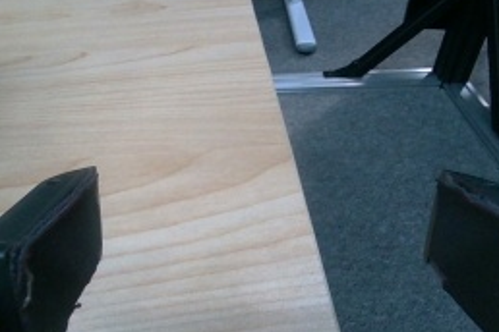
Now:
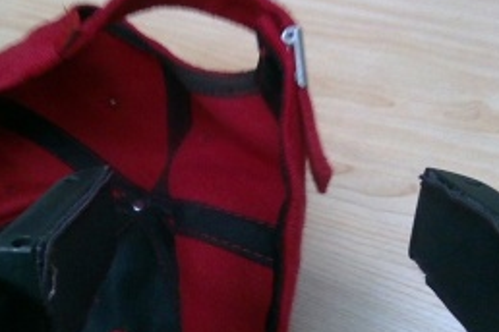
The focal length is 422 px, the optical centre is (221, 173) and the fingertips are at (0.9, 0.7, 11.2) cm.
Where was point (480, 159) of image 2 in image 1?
[136, 27]
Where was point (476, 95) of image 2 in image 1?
out of view
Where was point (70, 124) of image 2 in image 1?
out of view
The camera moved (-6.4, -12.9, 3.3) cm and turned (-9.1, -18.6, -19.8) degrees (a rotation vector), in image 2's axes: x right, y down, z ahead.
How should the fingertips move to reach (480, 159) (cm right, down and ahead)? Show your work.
Same point in image 1: (136, 27)
Lens distortion: small
Without the rotation = (136, 27) rotated by (9.1, 18.6, 19.8) degrees = (342, -52)
Parallax in y = -52 - 159 = -211 px
Pixels from centre = -52 - 173 = -225 px
Depth = (focal length × move down - pixels from centre × move ahead) / parallax = (422 × (-12.9) - (-225) × 3.3) / (-211) = (-5443.8 - (-742.5)) / (-211) = -4701.3 / (-211) = 22.3 cm
Right of the camera = (x - centre x) × depth / focal length = (480 - 221) × 22.3 / 422 = 13.7 cm
Down from the camera = (y - centre y) × depth / focal length = (159 - 173) × 22.3 / 422 = -0.7 cm
Offset = (right, down, depth) - fingertips = (13.7, -0.7, 22.3) - (0.9, 0.7, 11.2) = (12.8, -1.4, 11.1) cm
Would closing now pinch that exact spot? no
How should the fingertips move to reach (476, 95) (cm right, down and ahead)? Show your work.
Same point in image 1: out of view, so can't triangulate
Estimated depth ≈ 25.2 cm
Right of the camera ≈ 15.4 cm
Down from the camera ≈ -4.7 cm
Offset = (right, down, depth) - fingertips = (15.4, -4.7, 25.2) - (0.9, 0.7, 11.2) = (14.5, -5.4, 14.0) cm
Would closing now pinch that exact spot? no
